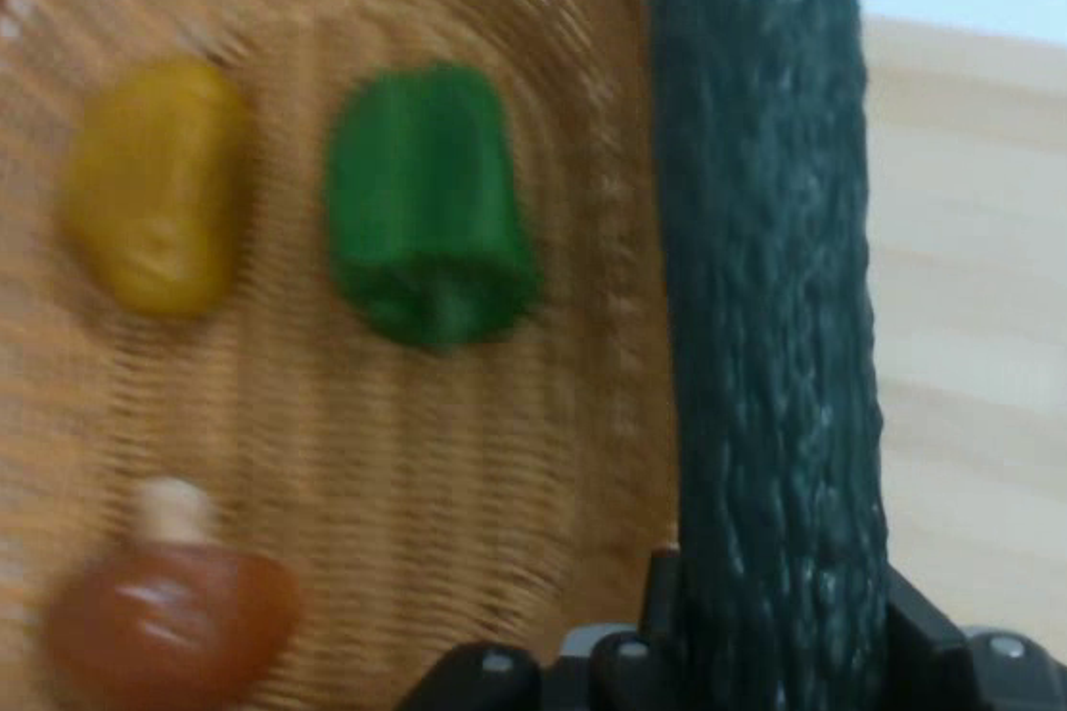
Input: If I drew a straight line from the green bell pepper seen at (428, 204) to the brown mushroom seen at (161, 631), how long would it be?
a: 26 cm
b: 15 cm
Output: b
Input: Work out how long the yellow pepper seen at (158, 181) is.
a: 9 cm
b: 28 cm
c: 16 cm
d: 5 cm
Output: a
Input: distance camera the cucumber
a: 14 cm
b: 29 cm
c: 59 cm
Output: a
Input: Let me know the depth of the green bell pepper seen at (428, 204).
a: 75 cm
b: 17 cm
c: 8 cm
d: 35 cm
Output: d
